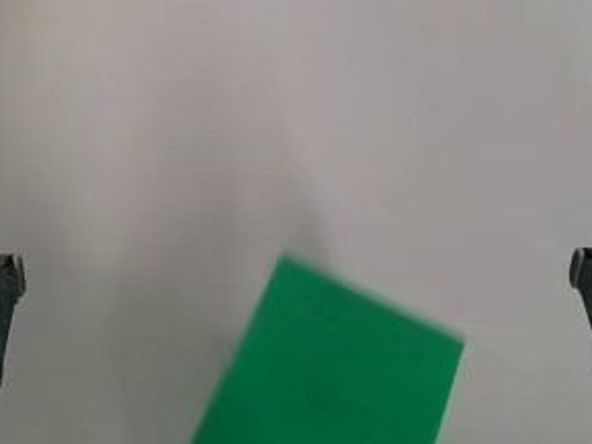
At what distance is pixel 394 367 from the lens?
125mm

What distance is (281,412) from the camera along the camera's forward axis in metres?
0.117

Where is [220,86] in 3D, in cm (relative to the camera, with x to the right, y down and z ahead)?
(-1.7, -3.1, 18.3)

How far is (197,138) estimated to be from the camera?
174 millimetres

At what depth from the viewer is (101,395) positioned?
135 millimetres

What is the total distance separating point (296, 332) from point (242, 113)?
0.070m

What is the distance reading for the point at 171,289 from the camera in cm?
15.2

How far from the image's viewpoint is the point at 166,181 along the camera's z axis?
0.547 ft

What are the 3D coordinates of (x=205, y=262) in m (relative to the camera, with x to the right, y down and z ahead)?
(-0.018, 0.008, 0.158)

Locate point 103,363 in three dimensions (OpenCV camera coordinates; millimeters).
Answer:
(-33, 24, 139)

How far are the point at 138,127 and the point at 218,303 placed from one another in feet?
0.146

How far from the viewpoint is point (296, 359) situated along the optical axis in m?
0.122

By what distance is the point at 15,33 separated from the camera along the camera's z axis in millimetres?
177

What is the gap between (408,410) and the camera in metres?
0.122
